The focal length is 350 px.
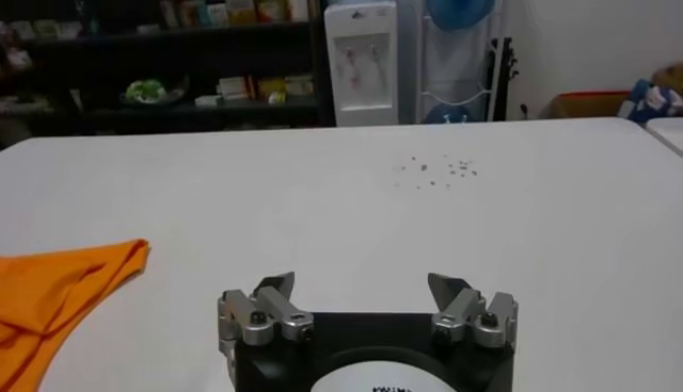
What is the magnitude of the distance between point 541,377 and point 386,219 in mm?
217

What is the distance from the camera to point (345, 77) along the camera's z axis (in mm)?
1578

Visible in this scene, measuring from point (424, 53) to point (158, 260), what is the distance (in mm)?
1733

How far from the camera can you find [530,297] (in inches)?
12.19

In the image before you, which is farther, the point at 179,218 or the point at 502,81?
the point at 502,81

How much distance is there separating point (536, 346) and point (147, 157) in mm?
653

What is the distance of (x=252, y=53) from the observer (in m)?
1.904

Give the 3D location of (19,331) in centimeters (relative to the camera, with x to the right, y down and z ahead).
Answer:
(-31.3, 12.9, 33.4)

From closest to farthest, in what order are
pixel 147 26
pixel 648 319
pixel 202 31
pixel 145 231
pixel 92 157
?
pixel 648 319 → pixel 145 231 → pixel 92 157 → pixel 202 31 → pixel 147 26

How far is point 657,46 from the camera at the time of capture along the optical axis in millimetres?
1666

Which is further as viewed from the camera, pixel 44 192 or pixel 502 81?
pixel 502 81

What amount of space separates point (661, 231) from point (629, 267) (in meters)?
0.076

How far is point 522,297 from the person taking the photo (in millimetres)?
311

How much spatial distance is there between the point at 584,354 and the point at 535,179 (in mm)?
249

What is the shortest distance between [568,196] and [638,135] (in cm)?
21.9

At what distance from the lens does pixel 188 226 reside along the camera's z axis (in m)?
0.449

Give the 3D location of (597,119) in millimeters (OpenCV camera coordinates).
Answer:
(419, -130, 577)

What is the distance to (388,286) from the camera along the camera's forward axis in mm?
337

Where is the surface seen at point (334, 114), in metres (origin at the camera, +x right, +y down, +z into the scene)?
(-0.057, -0.437, 1.839)

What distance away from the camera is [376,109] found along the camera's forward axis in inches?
64.50

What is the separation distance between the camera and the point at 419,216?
0.418 meters

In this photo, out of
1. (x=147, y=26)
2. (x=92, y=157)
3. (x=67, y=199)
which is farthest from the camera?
(x=147, y=26)

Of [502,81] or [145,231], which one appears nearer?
[145,231]
